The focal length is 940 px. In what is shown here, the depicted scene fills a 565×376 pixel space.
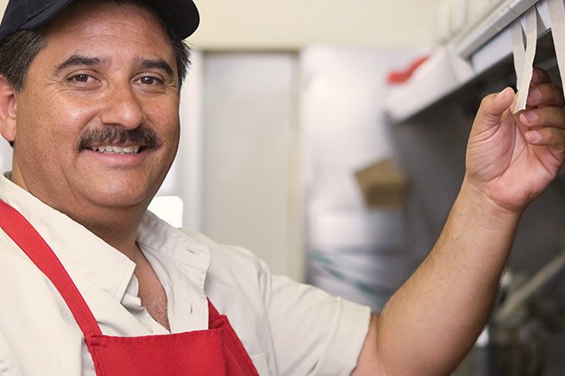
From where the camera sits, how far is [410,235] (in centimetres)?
348

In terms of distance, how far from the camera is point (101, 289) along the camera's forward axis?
1.25 m

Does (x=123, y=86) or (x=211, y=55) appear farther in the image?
(x=211, y=55)

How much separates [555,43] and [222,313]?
0.72 metres

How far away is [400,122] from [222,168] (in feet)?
2.55

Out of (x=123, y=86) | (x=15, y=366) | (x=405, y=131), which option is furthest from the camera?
(x=405, y=131)

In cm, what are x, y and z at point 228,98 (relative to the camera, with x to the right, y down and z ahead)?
(-22, -36, 377)

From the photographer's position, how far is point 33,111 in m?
1.29

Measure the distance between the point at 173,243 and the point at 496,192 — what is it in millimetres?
509

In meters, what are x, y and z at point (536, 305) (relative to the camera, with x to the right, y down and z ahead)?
(0.84, 0.39, 3.08)

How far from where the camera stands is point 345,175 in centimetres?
348

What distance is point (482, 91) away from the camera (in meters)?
2.09

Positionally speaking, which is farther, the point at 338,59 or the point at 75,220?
the point at 338,59

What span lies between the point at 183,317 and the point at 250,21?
7.95ft

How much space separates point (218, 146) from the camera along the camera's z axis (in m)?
3.76

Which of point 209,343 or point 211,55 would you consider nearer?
point 209,343

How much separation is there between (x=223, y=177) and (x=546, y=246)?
1279 millimetres

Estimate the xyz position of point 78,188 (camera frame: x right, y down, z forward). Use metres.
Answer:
(-0.28, 0.00, 1.28)

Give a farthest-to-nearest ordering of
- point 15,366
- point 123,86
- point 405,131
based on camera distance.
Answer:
point 405,131 → point 123,86 → point 15,366

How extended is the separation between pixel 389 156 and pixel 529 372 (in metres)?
1.02

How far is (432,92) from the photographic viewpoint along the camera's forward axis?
2076 mm

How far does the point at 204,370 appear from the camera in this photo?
1.27m

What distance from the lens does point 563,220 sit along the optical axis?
11.4 ft
